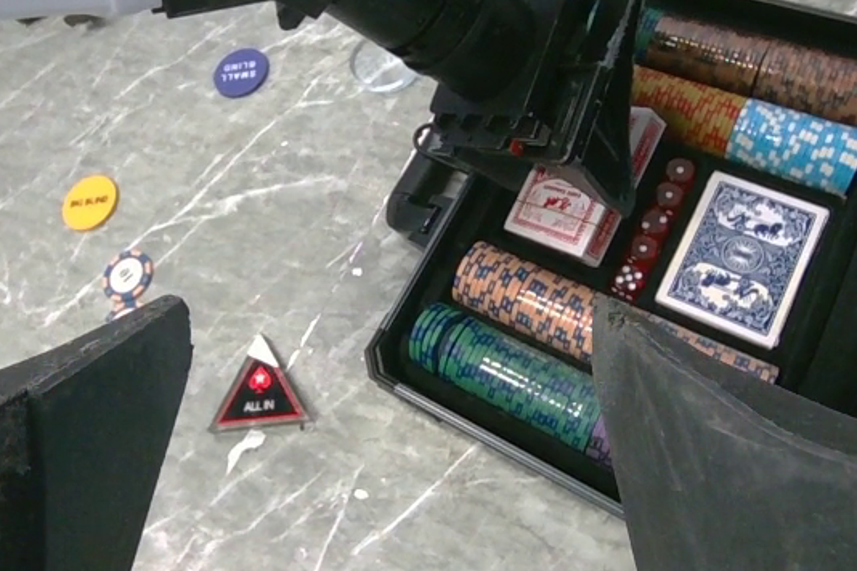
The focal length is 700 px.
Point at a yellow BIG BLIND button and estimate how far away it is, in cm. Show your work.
Location: (92, 198)
Endpoints: (68, 225), (111, 182)
Size in the image = √((111 - 68)² + (225 - 182)²) = 61 px
Real size ≈ 4.8 cm
Depth = focal length × real size / size in the image = 700 × 4.8 / 61 = 55.1 cm
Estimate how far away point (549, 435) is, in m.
0.368
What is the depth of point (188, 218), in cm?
52.9
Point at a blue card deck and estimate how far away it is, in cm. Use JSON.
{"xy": [743, 254], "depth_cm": 39.1}
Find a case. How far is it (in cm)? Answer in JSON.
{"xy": [843, 326], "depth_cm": 33.7}
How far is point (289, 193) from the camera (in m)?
0.517
